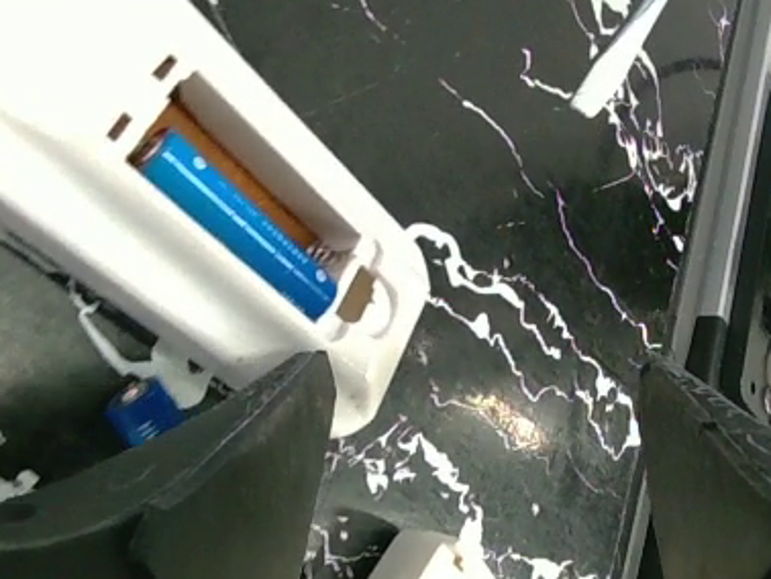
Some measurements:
Would a small rightward shift of the gripper, as seen by the wrist camera, take it away from or toward the white remote control near (82, 143)?
(A) away from (B) toward
A
Suppose two grippers wait at opposite side edges of the image. Which one, right or left, has the shorter reach to the blue battery near (233, 215)?
(A) left (B) right
A
Sliding the blue battery near (233, 215) straight sideways in the image until it meets the white remote control near (82, 143), which direction would it travel: right or left?
(A) left (B) right
A
